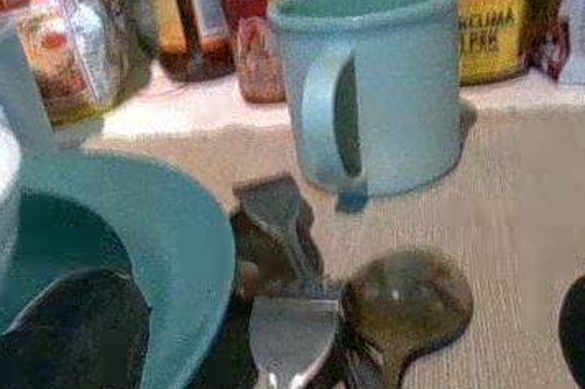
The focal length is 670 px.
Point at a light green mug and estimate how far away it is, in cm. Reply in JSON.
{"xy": [367, 40], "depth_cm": 24.1}
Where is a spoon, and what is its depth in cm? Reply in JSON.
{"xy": [406, 301], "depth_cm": 21.1}
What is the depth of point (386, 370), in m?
0.188
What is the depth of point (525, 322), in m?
0.202
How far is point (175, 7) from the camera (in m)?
0.424
